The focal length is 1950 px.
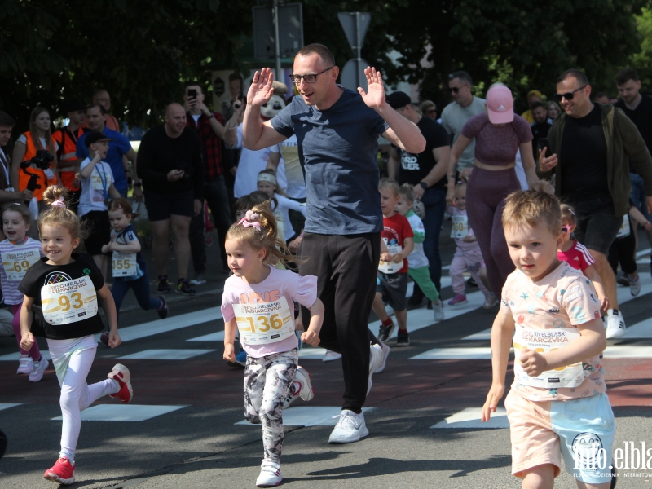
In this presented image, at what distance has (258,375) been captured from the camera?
32.3 ft

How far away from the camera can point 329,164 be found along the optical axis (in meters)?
10.7

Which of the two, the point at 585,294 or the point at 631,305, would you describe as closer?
the point at 585,294

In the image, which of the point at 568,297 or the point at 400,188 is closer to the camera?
the point at 568,297

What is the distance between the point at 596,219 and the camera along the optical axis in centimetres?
1572

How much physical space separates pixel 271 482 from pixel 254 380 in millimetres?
699

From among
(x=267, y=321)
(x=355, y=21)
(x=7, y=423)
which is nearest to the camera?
(x=267, y=321)

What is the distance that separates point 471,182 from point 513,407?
26.6 ft

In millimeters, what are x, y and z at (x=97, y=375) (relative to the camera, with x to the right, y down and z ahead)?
(-1783, 1020, 15200)

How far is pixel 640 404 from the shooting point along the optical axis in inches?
460

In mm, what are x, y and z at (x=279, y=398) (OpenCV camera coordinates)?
(-227, 757, 9592)

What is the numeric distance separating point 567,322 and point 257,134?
367 centimetres

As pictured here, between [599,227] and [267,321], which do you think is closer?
[267,321]

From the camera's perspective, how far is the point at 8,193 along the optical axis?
19810 mm

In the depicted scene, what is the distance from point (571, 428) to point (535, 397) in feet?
0.66

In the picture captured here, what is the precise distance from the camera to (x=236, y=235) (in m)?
9.77

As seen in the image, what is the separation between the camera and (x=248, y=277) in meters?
9.94

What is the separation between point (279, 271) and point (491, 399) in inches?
106

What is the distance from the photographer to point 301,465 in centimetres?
997

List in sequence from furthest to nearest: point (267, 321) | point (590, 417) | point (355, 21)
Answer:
point (355, 21) → point (267, 321) → point (590, 417)

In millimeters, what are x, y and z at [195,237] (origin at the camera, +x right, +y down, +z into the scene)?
(-1714, -91, 25527)

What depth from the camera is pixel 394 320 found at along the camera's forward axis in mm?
19179

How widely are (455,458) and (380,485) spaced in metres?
0.83
